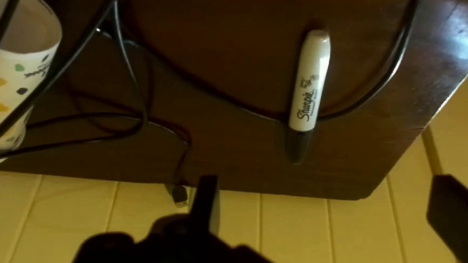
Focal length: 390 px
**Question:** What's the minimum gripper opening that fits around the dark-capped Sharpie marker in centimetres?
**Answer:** 2.2 cm

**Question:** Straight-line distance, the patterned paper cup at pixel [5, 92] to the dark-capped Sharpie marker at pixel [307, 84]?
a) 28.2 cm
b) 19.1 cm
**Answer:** b

